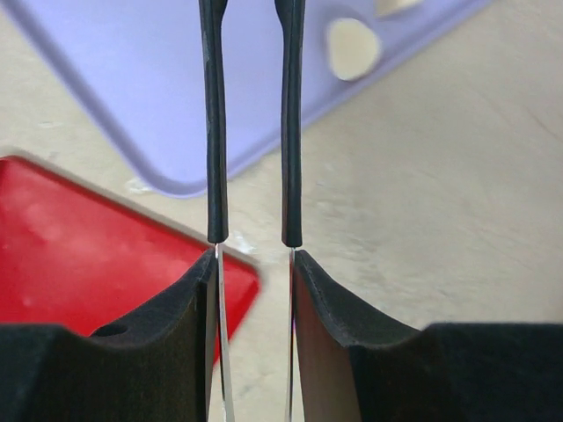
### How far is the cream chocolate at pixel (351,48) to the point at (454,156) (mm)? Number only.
109

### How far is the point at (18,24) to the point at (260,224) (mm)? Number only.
192

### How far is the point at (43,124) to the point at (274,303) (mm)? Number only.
204

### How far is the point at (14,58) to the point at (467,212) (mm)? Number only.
322

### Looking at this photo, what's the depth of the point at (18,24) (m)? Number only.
0.213

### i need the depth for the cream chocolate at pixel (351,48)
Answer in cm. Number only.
22.8

